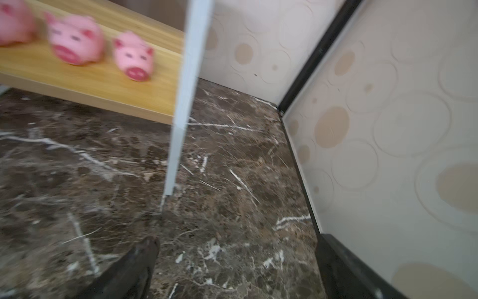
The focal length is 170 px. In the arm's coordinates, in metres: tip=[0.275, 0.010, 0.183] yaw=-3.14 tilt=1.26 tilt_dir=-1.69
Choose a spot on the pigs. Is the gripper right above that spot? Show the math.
Pigs: pixel (78, 43)
Where the gripper would land: (188, 287)
Offset right in the image ≈ -0.147 m
Offset up in the image ≈ 0.120 m
Image right, in the arm's axes = (cos(yaw), sin(yaw)) = (cos(-3.14), sin(-3.14)) = (-1.000, -0.002)
Image up, in the arm's axes = (-sin(yaw), cos(yaw)) = (0.002, -1.000)
Move = offset right × image right + offset up × image up = -0.147 × (-1.000, -0.002) + 0.120 × (0.002, -1.000) = (0.147, -0.120) m
Target = tip + move = (0.275, 0.010) + (0.147, -0.120) = (0.422, -0.110) m
Length of the move = √(0.147² + (-0.120)²) = 0.190 m
Lined up (within 0.02 m)? 0.190 ≥ 0.02, so no
